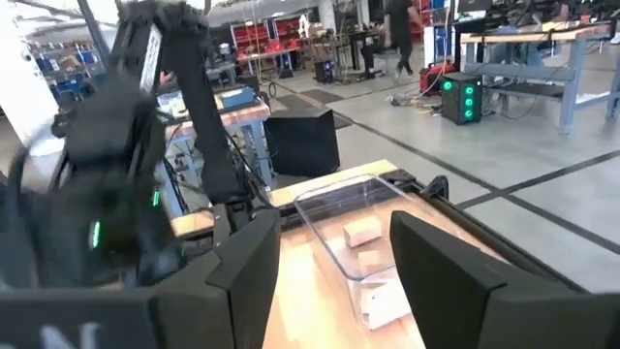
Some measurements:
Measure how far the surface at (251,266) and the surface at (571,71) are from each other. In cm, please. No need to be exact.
354 cm

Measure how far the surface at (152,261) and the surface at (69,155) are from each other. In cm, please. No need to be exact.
11 cm

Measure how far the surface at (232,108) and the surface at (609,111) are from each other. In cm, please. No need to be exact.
338 cm

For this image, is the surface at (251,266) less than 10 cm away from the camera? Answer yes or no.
yes

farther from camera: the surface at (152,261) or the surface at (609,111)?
the surface at (609,111)

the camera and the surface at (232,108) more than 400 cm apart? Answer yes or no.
no

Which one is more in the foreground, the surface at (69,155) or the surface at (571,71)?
the surface at (69,155)

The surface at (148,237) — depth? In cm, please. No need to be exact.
27 cm

